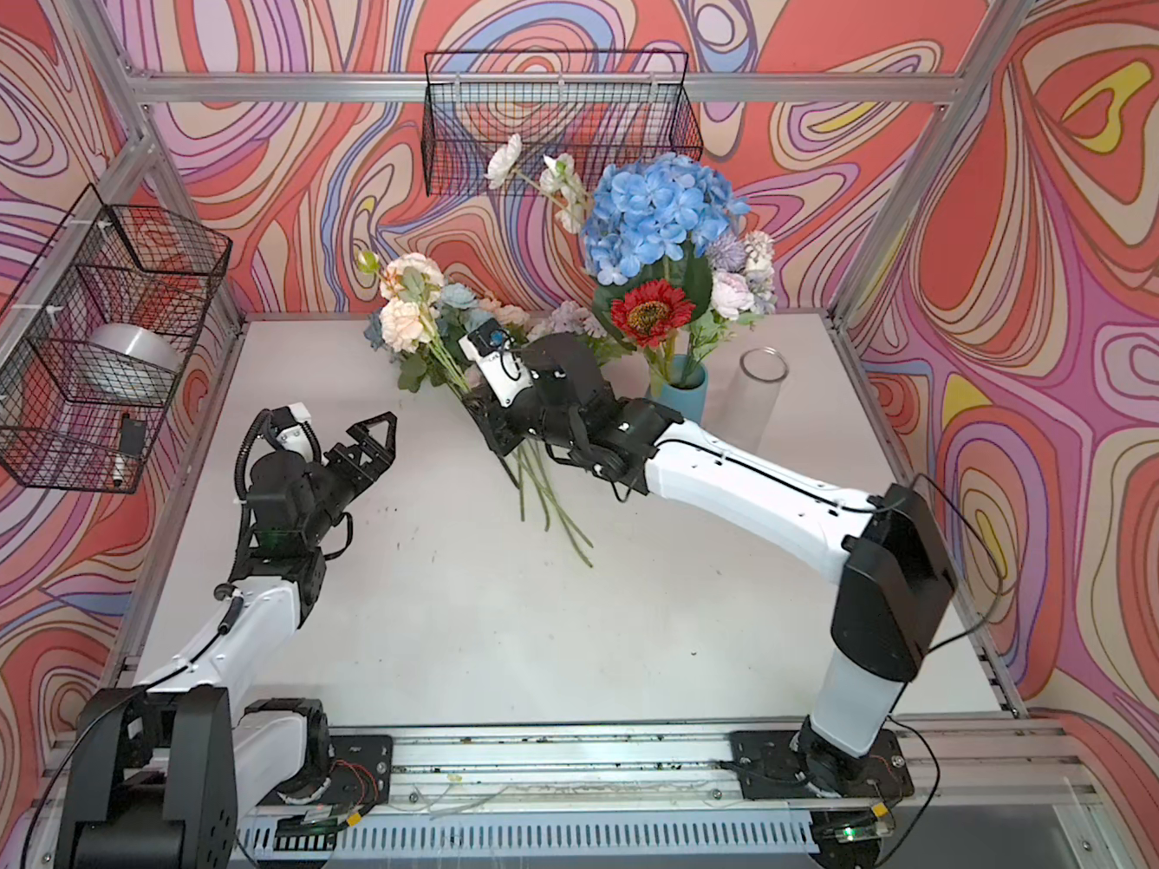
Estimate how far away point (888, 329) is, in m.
1.150
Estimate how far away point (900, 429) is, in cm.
111.2
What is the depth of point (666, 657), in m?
0.837
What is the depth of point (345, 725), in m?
0.777
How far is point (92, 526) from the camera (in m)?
0.852
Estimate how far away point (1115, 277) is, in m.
0.706
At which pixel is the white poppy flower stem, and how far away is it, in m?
(556, 181), 0.806 m
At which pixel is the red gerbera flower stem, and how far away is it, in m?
(652, 315), 0.766 m
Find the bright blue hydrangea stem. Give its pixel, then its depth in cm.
(650, 207), 67.3 cm
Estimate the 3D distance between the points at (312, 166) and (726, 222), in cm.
68.7
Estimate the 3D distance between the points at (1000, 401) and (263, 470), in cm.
96.0
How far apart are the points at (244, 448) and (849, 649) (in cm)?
56.1
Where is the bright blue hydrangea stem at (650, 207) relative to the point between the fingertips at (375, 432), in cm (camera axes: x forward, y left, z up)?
-18.4, -33.0, 25.4
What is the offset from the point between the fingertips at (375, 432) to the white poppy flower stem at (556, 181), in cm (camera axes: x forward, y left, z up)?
-5.1, -24.1, 32.2
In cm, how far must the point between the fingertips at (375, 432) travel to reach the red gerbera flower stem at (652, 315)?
39.4
